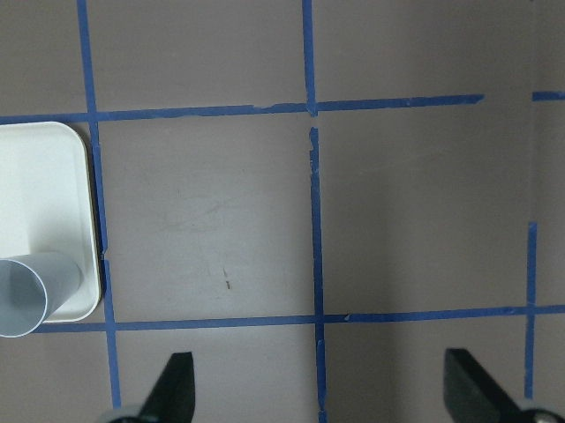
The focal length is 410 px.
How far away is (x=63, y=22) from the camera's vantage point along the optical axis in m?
0.436

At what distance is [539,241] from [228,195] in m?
0.352

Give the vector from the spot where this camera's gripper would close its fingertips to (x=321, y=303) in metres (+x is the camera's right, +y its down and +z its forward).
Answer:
(0.030, 0.046, 0.308)

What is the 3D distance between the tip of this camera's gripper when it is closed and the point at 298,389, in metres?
0.352

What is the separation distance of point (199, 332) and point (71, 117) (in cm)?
27.9

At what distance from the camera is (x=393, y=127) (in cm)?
44.5

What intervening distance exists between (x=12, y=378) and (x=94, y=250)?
191 mm

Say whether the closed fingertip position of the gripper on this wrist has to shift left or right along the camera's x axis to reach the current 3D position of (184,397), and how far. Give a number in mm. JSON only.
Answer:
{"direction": "left", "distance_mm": 45}

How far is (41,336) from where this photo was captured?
18.70 inches

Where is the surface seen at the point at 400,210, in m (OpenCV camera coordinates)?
(0.128, -0.003, 0.455)

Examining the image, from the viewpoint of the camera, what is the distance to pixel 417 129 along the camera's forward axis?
1.460ft

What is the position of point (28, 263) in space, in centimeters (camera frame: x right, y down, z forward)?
(-24.2, 4.8, 38.7)

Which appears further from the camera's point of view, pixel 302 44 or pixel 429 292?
pixel 429 292

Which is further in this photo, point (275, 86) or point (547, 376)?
point (547, 376)

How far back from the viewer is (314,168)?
0.451 m

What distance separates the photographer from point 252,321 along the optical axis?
1.544 feet

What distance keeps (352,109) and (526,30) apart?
0.661 feet

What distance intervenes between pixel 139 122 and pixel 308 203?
20.5 cm

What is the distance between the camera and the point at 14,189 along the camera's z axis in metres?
0.453

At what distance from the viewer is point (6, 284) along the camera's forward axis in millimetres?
419

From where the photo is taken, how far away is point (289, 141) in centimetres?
44.8

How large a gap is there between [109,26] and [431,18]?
341mm

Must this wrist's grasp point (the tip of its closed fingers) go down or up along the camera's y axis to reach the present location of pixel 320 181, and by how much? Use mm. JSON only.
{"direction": "up", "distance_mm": 92}

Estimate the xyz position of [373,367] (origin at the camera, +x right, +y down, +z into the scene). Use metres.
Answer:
(0.103, 0.179, 0.476)
